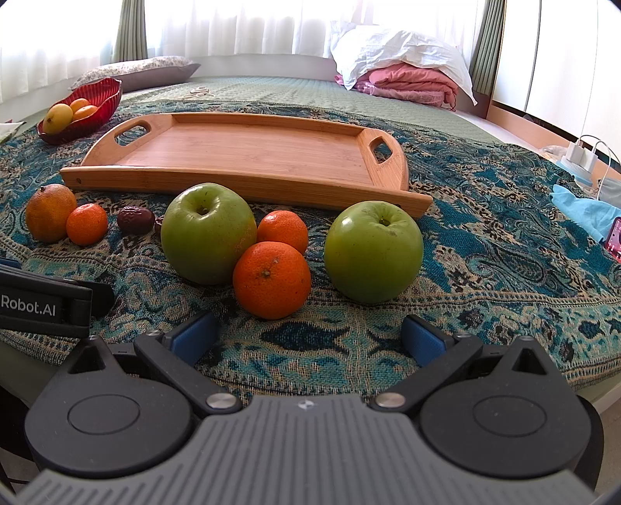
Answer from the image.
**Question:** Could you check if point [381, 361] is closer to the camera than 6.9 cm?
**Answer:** no

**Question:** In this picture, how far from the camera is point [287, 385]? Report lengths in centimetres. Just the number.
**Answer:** 11.4

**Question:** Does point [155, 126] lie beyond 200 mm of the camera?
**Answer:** yes

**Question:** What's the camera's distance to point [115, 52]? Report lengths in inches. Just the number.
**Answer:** 45.0

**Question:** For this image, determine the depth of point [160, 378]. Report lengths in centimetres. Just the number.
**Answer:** 6.6

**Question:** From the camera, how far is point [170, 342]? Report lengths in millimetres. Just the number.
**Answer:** 86

